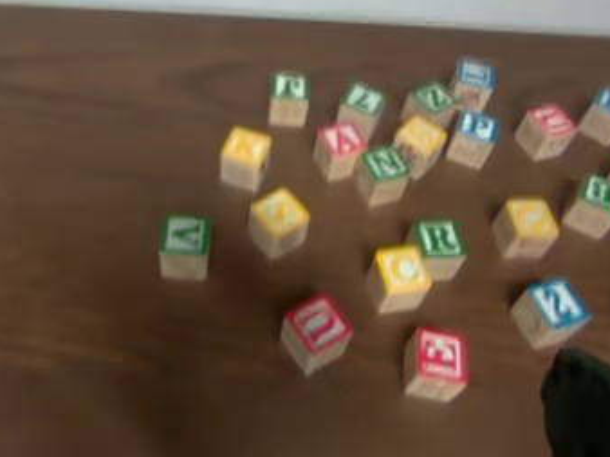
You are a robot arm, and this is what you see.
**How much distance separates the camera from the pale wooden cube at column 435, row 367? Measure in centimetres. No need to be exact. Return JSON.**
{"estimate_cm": 33}

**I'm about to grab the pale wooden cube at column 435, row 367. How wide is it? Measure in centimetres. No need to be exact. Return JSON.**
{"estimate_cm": 3}

